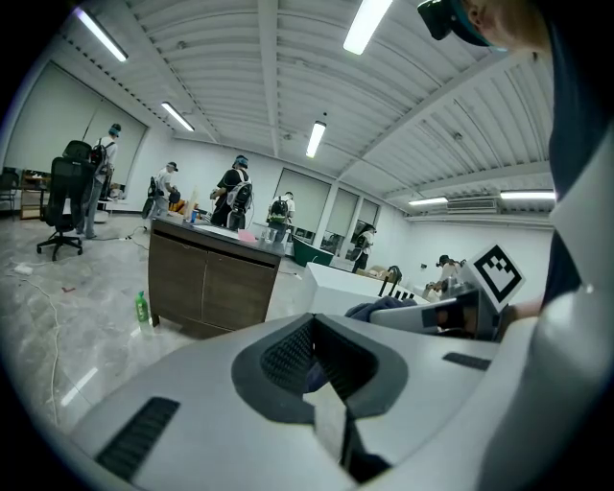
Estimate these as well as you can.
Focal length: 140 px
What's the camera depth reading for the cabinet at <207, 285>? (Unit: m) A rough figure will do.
0.7 m
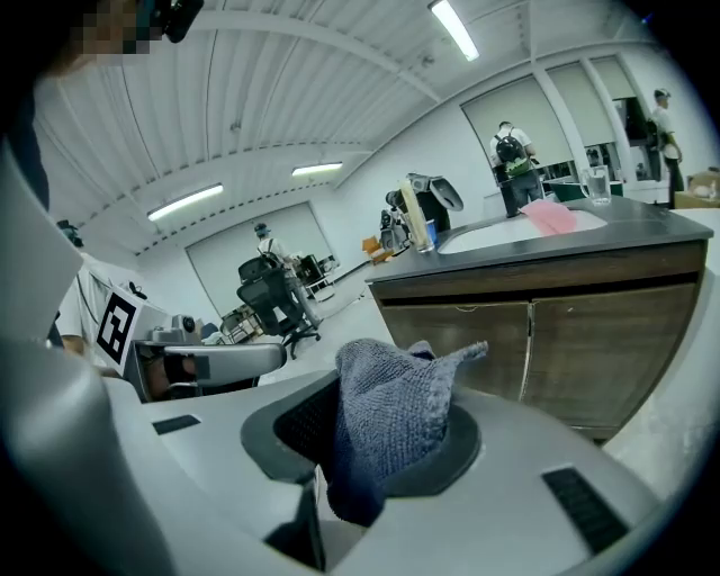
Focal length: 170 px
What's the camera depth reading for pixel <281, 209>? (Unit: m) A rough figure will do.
4.2 m
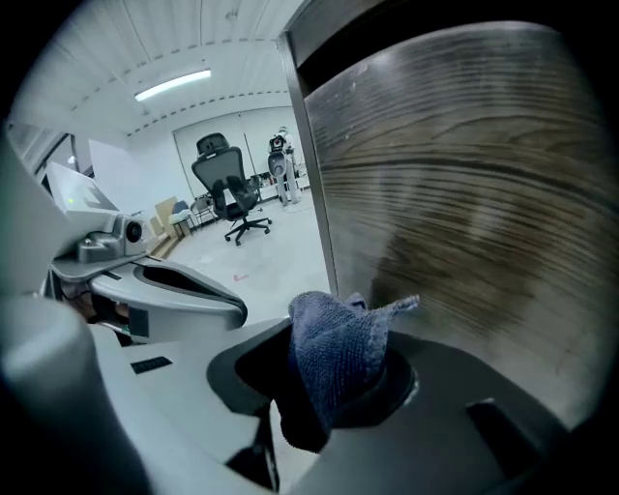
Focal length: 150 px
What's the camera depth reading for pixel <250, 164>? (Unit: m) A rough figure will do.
3.5 m
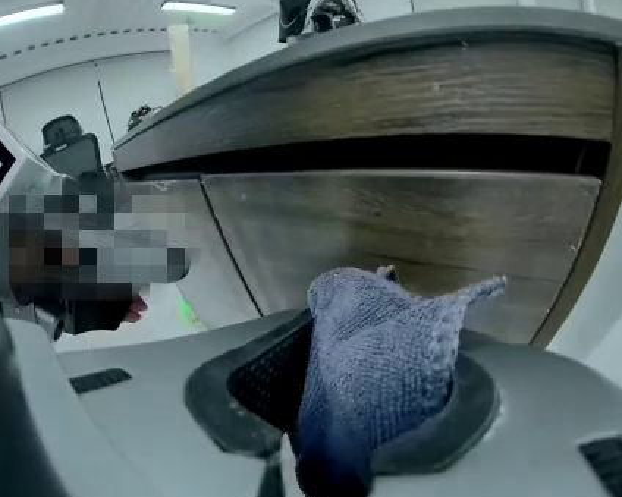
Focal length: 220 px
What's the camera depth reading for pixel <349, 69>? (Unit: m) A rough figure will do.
0.1 m
